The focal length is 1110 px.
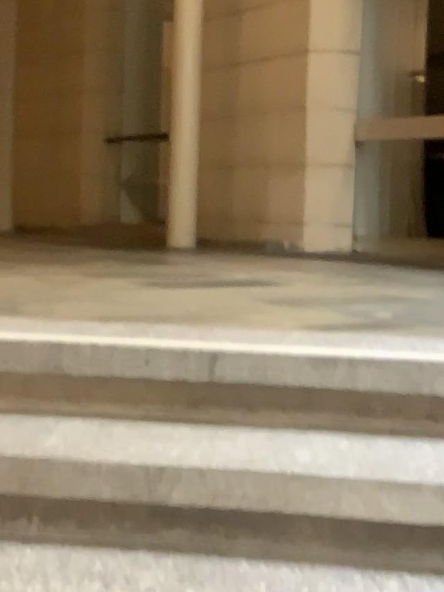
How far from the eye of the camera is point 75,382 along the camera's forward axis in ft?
7.23

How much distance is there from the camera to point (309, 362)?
2.12m

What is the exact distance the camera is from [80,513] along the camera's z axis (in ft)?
6.52

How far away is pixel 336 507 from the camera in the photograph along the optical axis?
73.3 inches

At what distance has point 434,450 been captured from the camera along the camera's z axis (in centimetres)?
198

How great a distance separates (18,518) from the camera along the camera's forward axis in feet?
6.46
